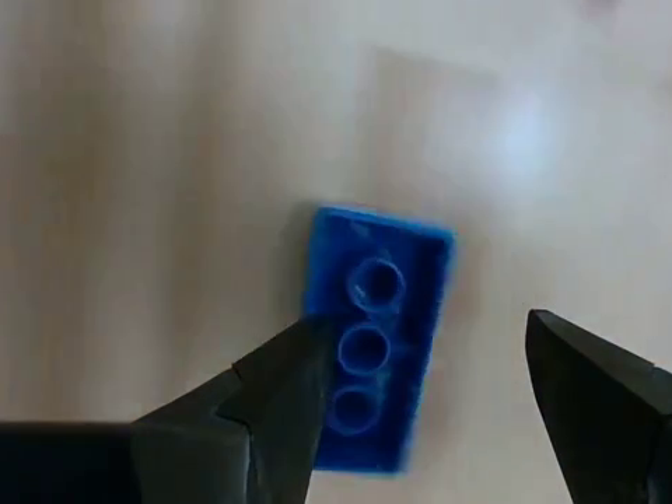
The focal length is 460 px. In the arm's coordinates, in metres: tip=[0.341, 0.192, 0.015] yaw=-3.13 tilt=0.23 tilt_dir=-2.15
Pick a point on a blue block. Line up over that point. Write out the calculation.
Blue block: pixel (373, 333)
Spot straight below the gripper: (424, 328)
Offset right in the image ≈ -0.013 m
Offset up in the image ≈ 0.000 m
Image right, in the arm's axes = (cos(yaw), sin(yaw)) = (cos(-3.13), sin(-3.13)) = (-1.000, -0.012)
Image up, in the arm's axes = (-sin(yaw), cos(yaw)) = (0.012, -1.000)
Move = offset right × image right + offset up × image up = -0.013 × (-1.000, -0.012) + 0.000 × (0.012, -1.000) = (0.013, 0.000) m
New position = tip + move = (0.341, 0.192) + (0.013, 0.000) = (0.354, 0.192) m
Length of the move = √(0.013² + 0.000²) = 0.013 m
Lined up before the move (within 0.02 m)? 0.013 < 0.02, so yes
